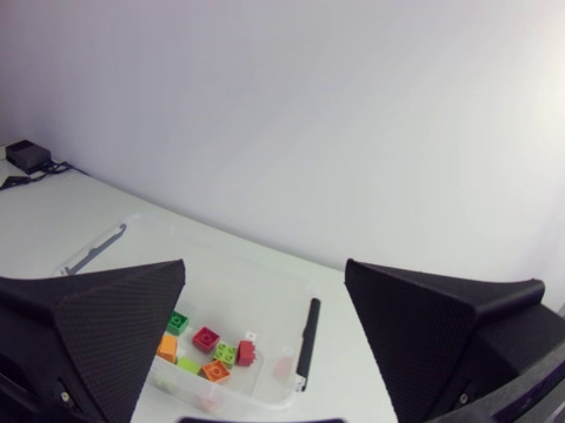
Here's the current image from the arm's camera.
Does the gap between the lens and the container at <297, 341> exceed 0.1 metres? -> Yes.
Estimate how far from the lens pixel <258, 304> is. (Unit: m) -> Roughly 0.352 metres.
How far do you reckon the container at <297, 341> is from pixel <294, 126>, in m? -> Roughly 0.419 metres.
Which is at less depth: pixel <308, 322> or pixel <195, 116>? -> Pixel <308, 322>.
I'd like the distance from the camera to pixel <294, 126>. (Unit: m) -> Roughly 0.536 metres.
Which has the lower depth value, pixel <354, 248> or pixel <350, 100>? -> Pixel <350, 100>.
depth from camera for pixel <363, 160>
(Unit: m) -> Roughly 0.539 metres.
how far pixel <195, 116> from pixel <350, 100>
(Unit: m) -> Roughly 0.343 metres.
